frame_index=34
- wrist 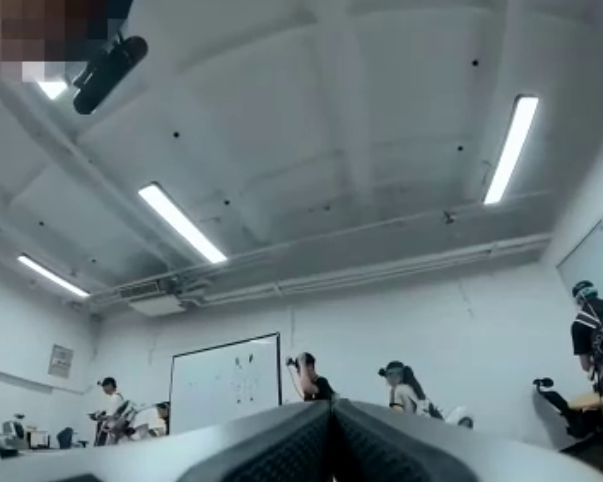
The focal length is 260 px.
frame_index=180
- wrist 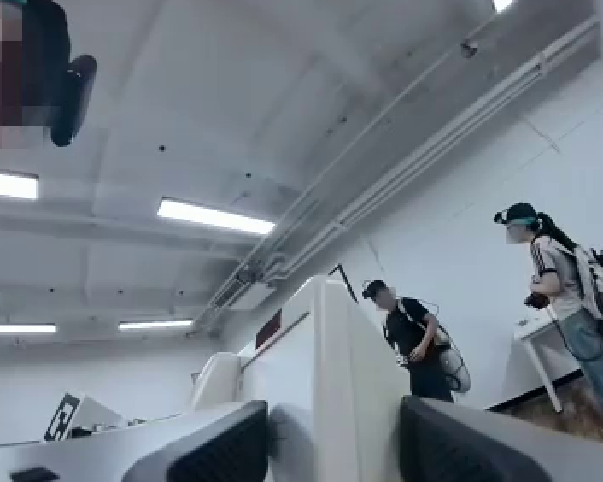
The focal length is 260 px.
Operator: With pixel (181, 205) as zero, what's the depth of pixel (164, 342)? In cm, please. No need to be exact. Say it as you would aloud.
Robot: two hundred ninety-two centimetres
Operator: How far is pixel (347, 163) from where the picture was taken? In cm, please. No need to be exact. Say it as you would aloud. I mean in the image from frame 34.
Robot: three hundred sixteen centimetres
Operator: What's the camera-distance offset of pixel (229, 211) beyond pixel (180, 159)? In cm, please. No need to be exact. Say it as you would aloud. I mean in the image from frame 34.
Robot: sixty-nine centimetres
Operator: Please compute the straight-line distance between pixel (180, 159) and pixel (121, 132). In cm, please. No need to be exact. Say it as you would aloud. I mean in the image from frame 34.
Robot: seventy-one centimetres
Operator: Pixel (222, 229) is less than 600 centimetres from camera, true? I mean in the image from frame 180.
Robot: yep
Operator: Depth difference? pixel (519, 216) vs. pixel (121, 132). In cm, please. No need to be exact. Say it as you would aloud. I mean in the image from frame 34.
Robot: seventy-two centimetres
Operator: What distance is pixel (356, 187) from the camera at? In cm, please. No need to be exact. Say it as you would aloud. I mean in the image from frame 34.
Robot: three hundred forty-six centimetres
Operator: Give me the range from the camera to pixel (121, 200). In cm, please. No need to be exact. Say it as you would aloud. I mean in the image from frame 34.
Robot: three hundred sixteen centimetres
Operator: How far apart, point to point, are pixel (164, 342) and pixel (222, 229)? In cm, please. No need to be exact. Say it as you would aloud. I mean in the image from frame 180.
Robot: three hundred thirty centimetres
